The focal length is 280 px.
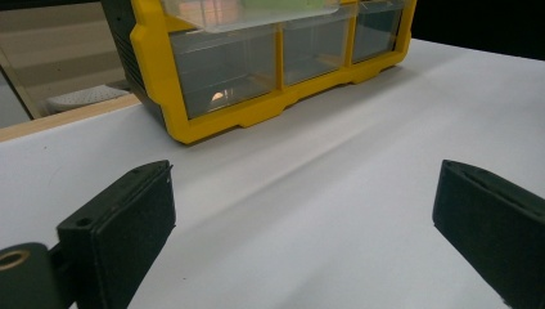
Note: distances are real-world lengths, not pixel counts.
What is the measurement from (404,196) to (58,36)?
1.35 metres

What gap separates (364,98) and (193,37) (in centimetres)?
22.9

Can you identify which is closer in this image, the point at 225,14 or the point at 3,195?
the point at 225,14

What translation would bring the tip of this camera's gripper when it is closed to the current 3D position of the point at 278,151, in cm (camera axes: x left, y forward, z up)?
(0.5, 16.0, 1.1)

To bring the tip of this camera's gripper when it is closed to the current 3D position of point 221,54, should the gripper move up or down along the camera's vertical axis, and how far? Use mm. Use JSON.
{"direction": "up", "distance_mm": 103}

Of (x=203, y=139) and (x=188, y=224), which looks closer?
(x=188, y=224)

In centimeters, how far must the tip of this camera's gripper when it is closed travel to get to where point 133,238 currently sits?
6.5

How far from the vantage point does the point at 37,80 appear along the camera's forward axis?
1.10 metres

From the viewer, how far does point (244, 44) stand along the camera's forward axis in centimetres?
27.8

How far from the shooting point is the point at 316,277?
168 millimetres

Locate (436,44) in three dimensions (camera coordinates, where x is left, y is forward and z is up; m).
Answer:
(-0.325, 0.552, 0.219)

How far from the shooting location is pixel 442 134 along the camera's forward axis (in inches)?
11.44

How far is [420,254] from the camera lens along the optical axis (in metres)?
0.18

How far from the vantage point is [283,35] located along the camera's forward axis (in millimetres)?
296

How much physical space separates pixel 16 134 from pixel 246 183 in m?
0.33

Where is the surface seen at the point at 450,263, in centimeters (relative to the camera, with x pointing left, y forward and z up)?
(-11.1, 17.3, -6.8)

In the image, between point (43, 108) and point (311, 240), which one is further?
point (43, 108)

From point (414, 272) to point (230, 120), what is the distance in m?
0.21

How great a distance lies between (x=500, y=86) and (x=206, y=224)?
16.96 inches

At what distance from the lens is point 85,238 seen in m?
0.05

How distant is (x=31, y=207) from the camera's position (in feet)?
0.72

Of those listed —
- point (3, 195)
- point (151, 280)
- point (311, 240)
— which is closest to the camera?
point (151, 280)

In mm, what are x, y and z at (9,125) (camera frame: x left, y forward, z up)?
(1044, 1098, 115)

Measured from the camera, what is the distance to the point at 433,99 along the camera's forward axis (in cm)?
35.7

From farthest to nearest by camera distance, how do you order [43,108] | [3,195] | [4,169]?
[43,108] → [4,169] → [3,195]

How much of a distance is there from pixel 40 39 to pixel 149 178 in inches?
53.47

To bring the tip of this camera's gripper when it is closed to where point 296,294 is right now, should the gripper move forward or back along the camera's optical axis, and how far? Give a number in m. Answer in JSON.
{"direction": "forward", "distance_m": 0.046}
